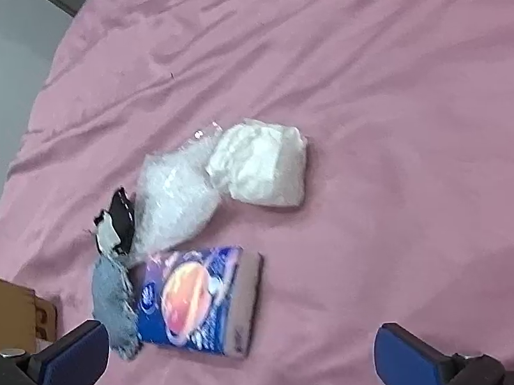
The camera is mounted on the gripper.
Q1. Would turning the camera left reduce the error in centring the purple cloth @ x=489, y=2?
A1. no

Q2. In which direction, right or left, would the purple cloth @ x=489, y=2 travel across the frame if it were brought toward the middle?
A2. left

